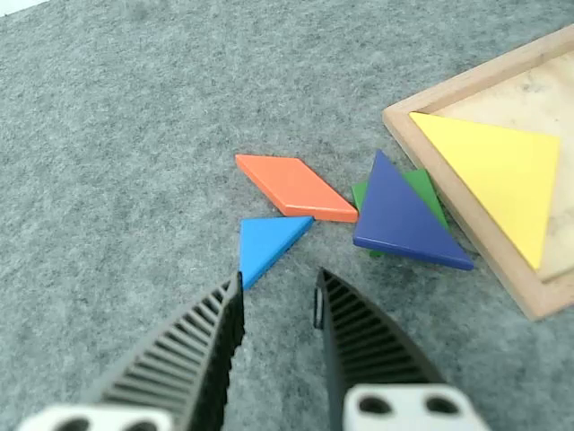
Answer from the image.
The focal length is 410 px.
> Estimate the distance from the camera to the blue triangle near <265, 245>.
1) 0.18 metres 2) 0.10 metres
1) 0.18 metres
> Estimate the distance from the camera to point <364, 127>.
1) 0.45 metres 2) 0.21 metres 3) 0.99 metres 4) 2.18 metres
2) 0.21 metres
> Estimate the distance from the camera to the orange parallelogram near <296, 184>.
1) 0.12 metres 2) 0.07 metres 3) 0.19 metres 4) 0.04 metres
3) 0.19 metres
> Estimate the distance from the camera to point <190, 318>.
1) 0.07 metres 2) 0.11 metres
2) 0.11 metres
> Estimate the distance from the camera to point <560, 407>.
1) 0.04 metres 2) 0.14 metres 3) 0.07 metres
2) 0.14 metres
> Estimate the distance from the camera to point <486, 81>.
1) 0.31 metres 2) 0.47 metres 3) 0.20 metres
3) 0.20 metres
> For the log: distance between the orange parallelogram near <296, 184> and point <364, 127>?
1) 0.03 metres 2) 0.05 metres
2) 0.05 metres
> For point <397, 55> and point <284, 270>, which is farther from the camera?
1) point <397, 55> 2) point <284, 270>
1) point <397, 55>
